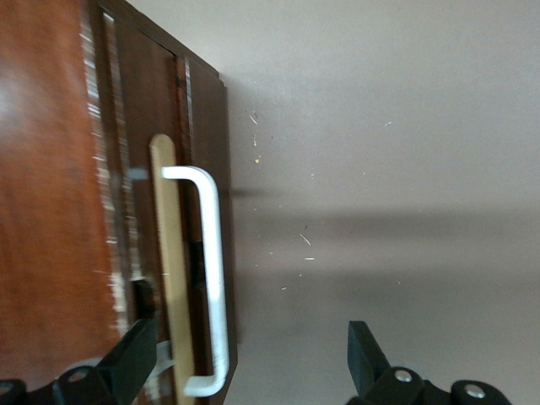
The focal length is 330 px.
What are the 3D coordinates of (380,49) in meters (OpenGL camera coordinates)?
(0.106, 0.155, -0.321)

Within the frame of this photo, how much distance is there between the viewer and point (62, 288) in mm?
171

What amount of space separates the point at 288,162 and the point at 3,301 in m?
0.260

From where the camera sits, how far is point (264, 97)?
0.344 m

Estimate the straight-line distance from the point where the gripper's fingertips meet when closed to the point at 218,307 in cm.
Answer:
5.9

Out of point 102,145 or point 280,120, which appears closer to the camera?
point 102,145

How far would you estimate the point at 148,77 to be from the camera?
0.194 meters

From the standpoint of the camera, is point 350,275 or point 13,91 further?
point 350,275

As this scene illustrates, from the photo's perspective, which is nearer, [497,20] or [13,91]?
[13,91]

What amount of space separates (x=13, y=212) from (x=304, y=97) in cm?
26.6

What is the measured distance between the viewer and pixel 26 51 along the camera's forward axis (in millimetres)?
150

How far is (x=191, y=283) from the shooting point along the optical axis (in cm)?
24.9

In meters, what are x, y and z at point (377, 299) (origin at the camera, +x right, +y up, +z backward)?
(0.118, -0.106, -0.368)

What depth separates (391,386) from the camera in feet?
0.325

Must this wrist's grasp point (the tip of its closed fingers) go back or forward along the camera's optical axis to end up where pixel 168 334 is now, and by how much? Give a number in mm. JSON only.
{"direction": "forward", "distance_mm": 49}

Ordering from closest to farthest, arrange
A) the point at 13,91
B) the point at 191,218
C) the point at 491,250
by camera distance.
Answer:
the point at 13,91 → the point at 191,218 → the point at 491,250

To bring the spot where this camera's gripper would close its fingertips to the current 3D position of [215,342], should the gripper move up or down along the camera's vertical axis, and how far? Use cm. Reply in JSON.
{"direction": "down", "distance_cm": 3.0}

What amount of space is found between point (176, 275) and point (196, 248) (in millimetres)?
37

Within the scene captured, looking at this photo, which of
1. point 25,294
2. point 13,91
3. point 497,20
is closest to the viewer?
point 13,91

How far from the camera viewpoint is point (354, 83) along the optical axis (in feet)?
1.083

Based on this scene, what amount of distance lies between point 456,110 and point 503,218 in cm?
12.3

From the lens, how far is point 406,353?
0.375 meters

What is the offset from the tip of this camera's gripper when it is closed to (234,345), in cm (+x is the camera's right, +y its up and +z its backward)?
(-3.4, -9.8, -21.1)

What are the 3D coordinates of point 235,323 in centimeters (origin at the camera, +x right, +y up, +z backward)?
(-4.4, -14.2, -39.4)

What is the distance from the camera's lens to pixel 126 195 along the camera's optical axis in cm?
17.1

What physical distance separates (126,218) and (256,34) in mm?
252

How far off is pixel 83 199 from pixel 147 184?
37 mm
